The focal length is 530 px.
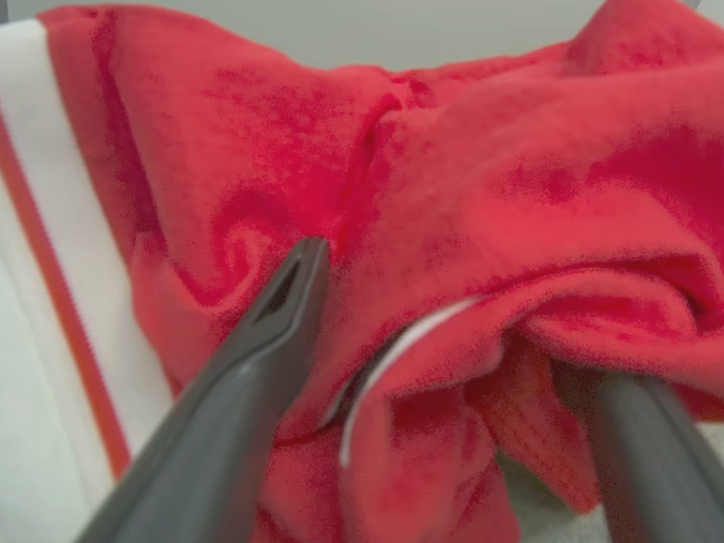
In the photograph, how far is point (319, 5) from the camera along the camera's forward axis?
1.767ft

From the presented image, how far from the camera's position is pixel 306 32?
0.55 meters

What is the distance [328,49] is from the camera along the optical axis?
0.58 metres

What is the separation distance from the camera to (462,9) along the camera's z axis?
2.082ft

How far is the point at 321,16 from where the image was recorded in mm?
549
